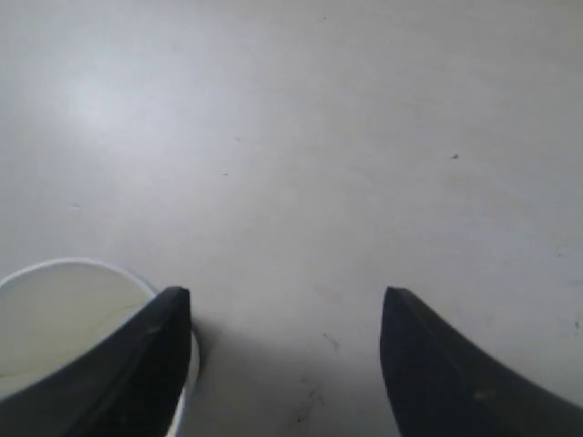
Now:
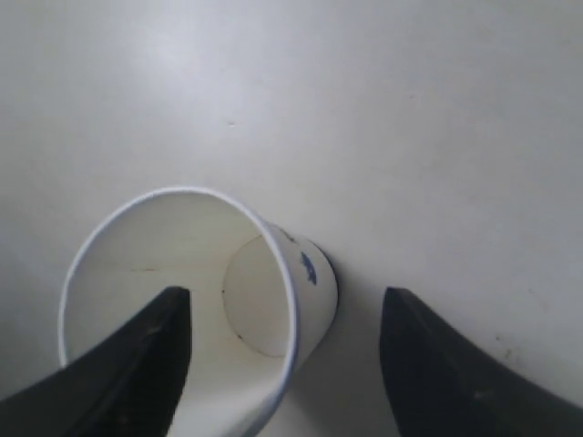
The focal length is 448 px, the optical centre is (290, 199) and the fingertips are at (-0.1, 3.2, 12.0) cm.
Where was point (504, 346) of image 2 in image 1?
[308, 386]
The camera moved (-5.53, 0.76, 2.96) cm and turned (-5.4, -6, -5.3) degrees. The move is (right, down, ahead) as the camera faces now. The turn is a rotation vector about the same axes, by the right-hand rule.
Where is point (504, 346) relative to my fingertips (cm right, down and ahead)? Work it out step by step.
In image 1: (308, 386)
Lens distortion: small
Without the rotation = (308, 386) rotated by (5.4, 6, 5.3) degrees = (339, 342)
Parallax in x = 339 - 504 = -165 px
Pixels from centre = 339 - 290 = 49 px
Depth = (focal length * move right - pixels from centre * move ahead) / parallax = (448 * (-5.53) - 49 * 2.96) / (-165) = (-2477.44 - 145.04) / (-165) = -2622.48 / (-165) = 15.9 cm
Right of the camera ≈ 7.5 cm
Down from the camera ≈ 5.1 cm
From the fingertips = (right, down, depth) - fingertips = (7.5, 5.1, 15.9) - (-0.1, 3.2, 12.0) = (7.6, 1.9, 3.9) cm
Would closing now pinch that exact spot? no
